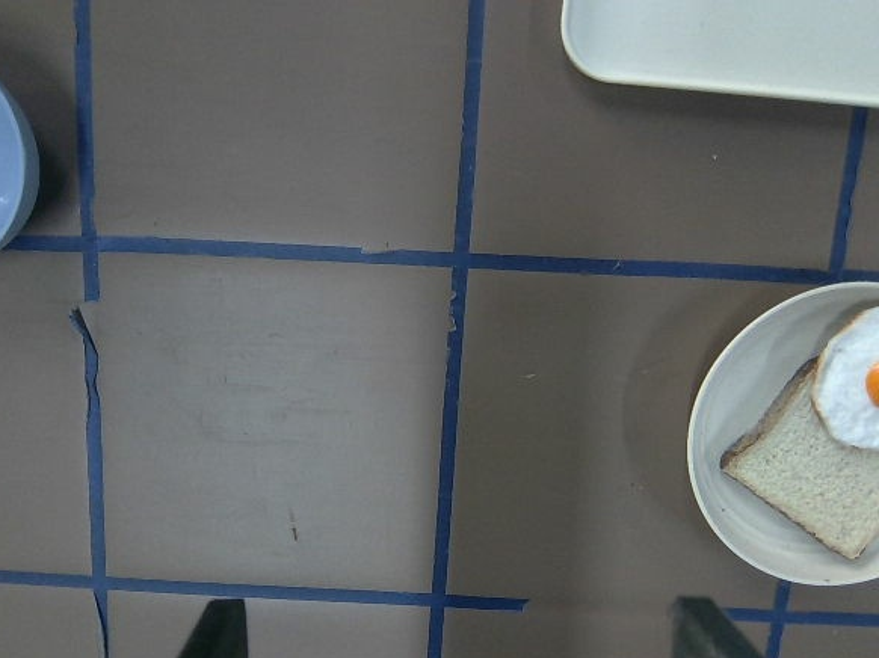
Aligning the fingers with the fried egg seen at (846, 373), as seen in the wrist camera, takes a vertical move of 0.8 inches up.
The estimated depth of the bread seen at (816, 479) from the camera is 17.8 inches.
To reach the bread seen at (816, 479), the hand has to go right.
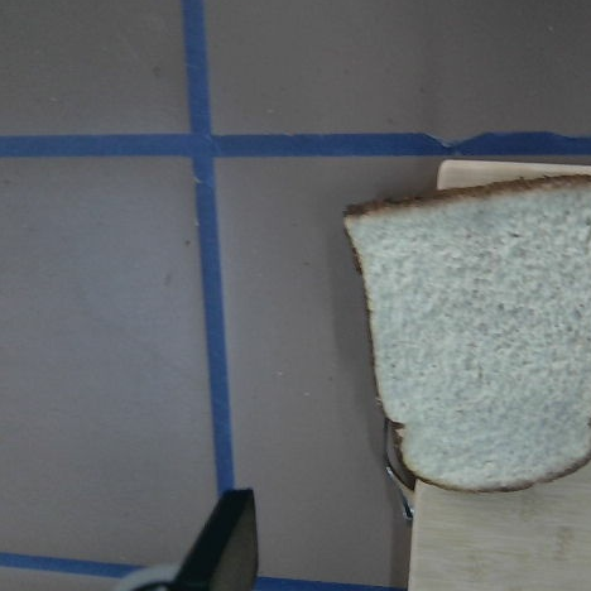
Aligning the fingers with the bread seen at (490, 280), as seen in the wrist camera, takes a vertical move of 2.0 inches up.
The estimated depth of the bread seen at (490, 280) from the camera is 9.3 inches.
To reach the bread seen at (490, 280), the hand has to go right.
